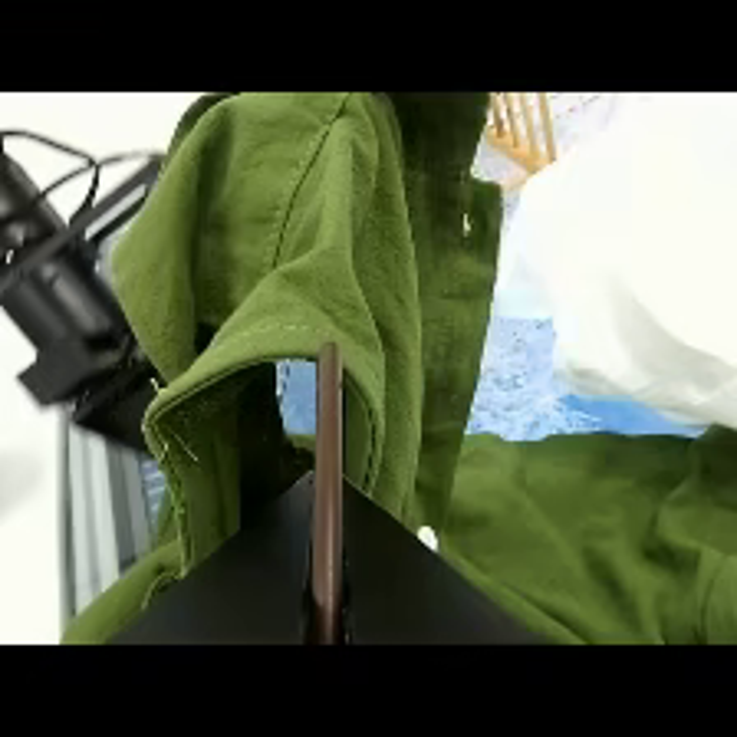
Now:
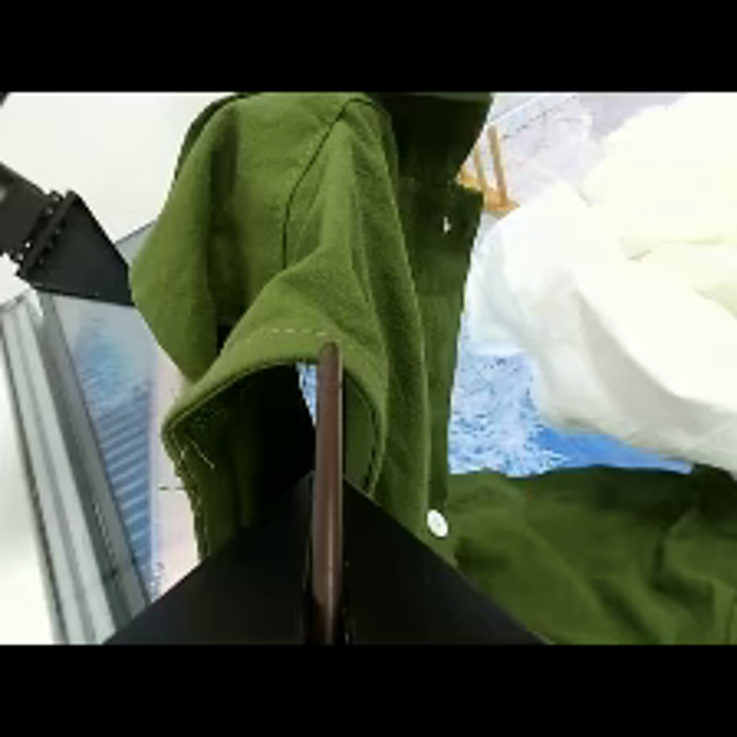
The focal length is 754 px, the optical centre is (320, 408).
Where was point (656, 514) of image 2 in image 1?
[655, 481]
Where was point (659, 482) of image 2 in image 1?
[664, 448]
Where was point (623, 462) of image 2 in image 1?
[630, 429]
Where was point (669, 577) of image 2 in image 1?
[659, 544]
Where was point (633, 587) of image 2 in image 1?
[619, 553]
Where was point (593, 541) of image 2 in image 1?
[586, 506]
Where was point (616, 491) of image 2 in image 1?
[617, 458]
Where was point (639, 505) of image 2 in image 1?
[639, 471]
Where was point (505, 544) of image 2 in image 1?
[492, 505]
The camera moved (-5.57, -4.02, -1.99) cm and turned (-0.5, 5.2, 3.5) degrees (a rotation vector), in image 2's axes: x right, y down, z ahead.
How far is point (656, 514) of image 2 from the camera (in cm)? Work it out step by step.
Same point in image 1: (655, 481)
Lens distortion: small
With the camera's turn undone = (655, 481) rotated by (0.5, -5.2, -3.5) degrees = (579, 454)
Shift in x = 579 - 656 = -77 px
Pixels from centre = 579 - 320 = 259 px
Depth = (focal length * move right - pixels from centre * move ahead) / shift = (754 * (-5.57) - 259 * (-1.99)) / (-77) = (-4199.78 - (-515.41)) / (-77) = -3684.37 / (-77) = 47.8 cm
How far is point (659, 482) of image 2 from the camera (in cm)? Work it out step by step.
Same point in image 1: (664, 448)
Lens distortion: small
With the camera's turn undone = (664, 448) rotated by (0.5, -5.2, -3.5) degrees = (586, 422)
Shift in x = 586 - 659 = -73 px
Pixels from centre = 586 - 320 = 266 px
Depth = (focal length * move right - pixels from centre * move ahead) / shift = (754 * (-5.57) - 266 * (-1.99)) / (-73) = (-4199.78 - (-529.34)) / (-73) = -3670.44 / (-73) = 50.3 cm
